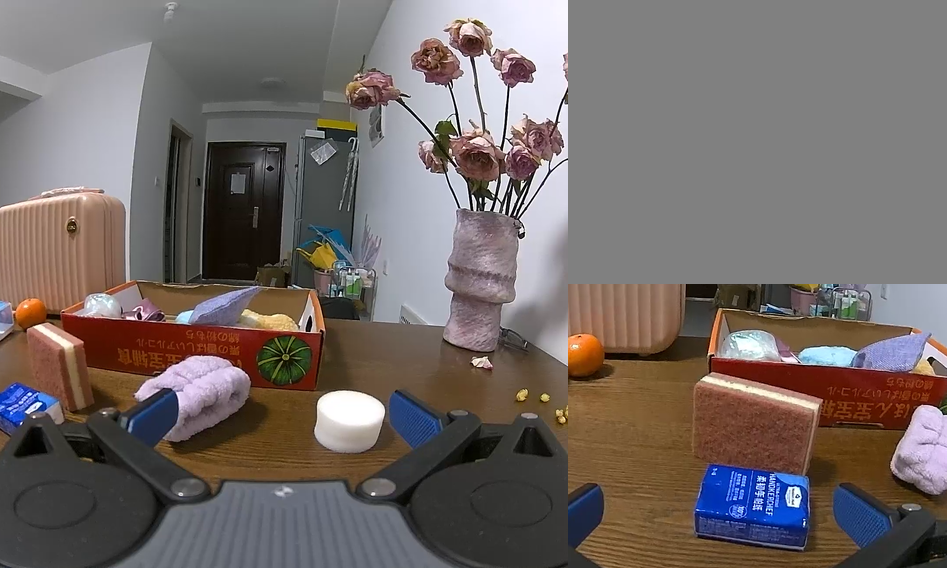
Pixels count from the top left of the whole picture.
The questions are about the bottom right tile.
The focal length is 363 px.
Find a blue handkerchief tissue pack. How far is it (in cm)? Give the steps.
Position in the image: (752, 508)
Endpoints: (697, 499), (810, 514)
Size in pixels = sqrt((810 - 697)^2 + (514 - 499)^2) = 114 px
Actual size: about 7.4 cm
Depth = focal length * actual size / size in pixels = 363 * 7.4 / 114 = 23.6 cm
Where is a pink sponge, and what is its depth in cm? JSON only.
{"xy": [754, 423], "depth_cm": 27.4}
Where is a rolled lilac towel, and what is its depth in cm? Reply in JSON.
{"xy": [930, 448], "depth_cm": 26.2}
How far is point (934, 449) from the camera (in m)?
0.262
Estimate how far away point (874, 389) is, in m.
0.344
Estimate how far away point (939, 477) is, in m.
0.247
